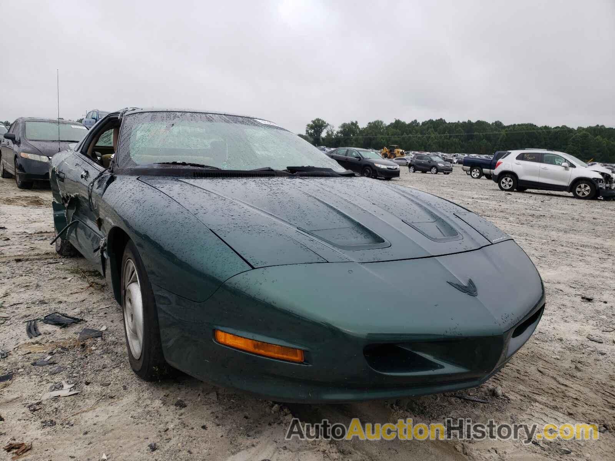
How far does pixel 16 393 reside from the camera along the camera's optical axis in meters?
1.95

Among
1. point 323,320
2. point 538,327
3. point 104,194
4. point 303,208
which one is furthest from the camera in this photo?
point 538,327

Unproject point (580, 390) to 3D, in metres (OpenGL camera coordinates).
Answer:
(1.35, -0.79, -2.18)

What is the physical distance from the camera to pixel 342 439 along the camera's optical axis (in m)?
1.72

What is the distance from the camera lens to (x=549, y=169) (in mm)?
14359

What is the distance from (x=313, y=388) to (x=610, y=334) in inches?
96.8

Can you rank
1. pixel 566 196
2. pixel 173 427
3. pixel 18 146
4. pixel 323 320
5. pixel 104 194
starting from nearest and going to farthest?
pixel 323 320
pixel 173 427
pixel 104 194
pixel 18 146
pixel 566 196

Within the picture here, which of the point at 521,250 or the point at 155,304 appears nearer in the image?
the point at 155,304

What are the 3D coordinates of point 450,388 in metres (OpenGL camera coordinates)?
(0.49, -0.55, -1.52)

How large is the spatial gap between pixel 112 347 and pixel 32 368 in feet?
1.23

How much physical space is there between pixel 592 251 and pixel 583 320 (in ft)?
10.1

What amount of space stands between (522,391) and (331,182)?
1518 mm

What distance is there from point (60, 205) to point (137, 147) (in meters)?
1.47

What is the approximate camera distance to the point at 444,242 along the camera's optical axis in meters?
1.95

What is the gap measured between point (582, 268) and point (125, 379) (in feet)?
15.1

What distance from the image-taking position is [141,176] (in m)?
2.42

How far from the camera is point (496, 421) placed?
188 centimetres

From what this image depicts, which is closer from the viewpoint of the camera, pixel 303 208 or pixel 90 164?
pixel 303 208

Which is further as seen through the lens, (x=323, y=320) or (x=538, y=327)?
(x=538, y=327)

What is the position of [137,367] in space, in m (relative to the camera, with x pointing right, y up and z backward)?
(-0.78, -0.63, -2.03)

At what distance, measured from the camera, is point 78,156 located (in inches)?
137

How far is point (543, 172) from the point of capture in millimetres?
14477

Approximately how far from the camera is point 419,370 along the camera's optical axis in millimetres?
1468
